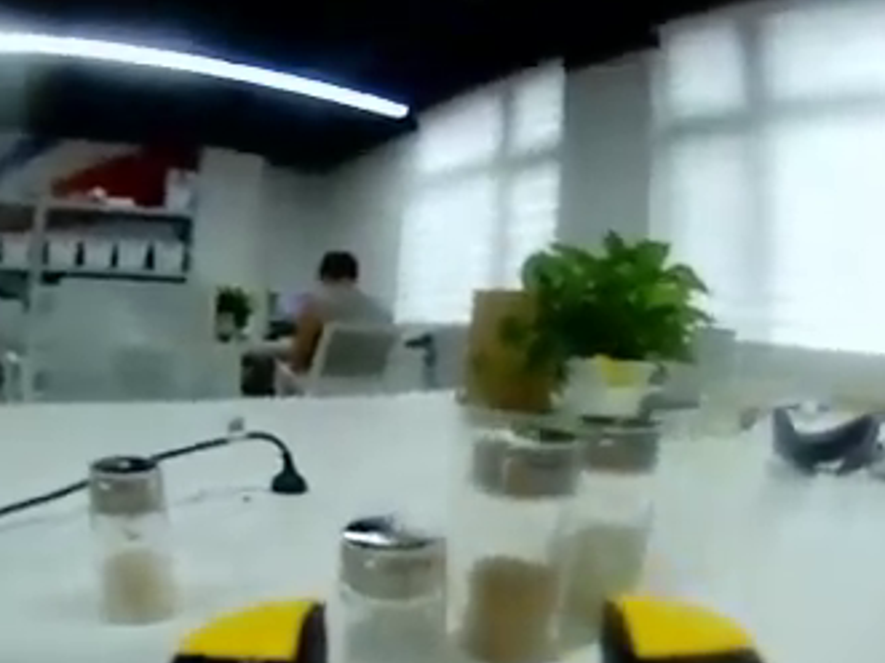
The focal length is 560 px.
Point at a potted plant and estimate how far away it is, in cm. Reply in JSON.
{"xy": [621, 314], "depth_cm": 97.4}
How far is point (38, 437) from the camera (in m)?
0.60
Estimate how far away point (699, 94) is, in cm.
252.6
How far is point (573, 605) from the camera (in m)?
0.31
